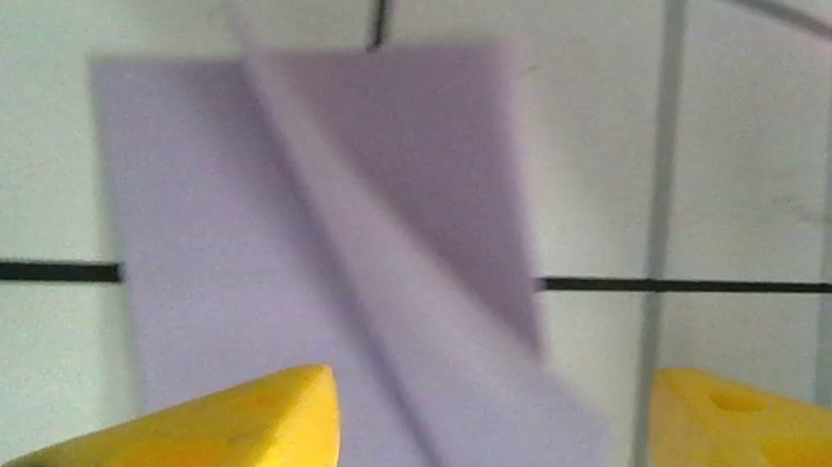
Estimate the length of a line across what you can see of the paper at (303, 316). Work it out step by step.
Actual size ≈ 9.6 cm
Edge pixels: (138, 343), (532, 280)
Size in pixels = √((532 − 138)² + (343 − 280)²) = 399 px
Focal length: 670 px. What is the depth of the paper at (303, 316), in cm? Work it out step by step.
Distance from the camera = focal length × actual size ÷ size in pixels = 670 × 9.6 ÷ 399 = 16.1 cm
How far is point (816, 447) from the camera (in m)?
0.071
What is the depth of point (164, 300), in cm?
13.2
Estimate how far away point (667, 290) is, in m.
0.211
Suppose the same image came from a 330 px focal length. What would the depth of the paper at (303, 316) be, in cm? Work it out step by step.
Distance from the camera = focal length × actual size ÷ size in pixels = 330 × 9.6 ÷ 399 = 7.9 cm
